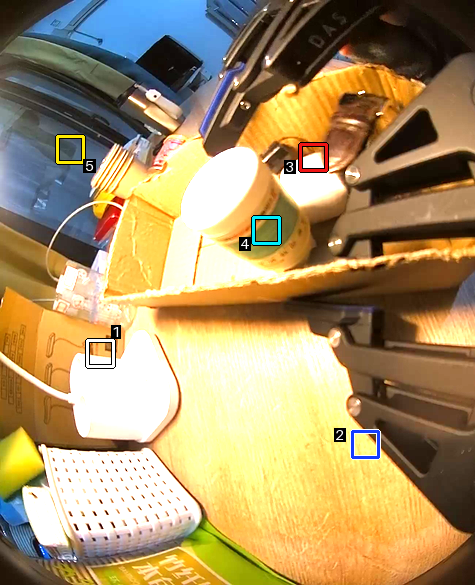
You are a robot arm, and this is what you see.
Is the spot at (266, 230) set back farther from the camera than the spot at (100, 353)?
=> No
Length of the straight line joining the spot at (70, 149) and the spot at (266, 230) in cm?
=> 197.2
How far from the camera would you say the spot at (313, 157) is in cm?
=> 12.2
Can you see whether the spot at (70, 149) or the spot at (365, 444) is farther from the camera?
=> spot at (70, 149)
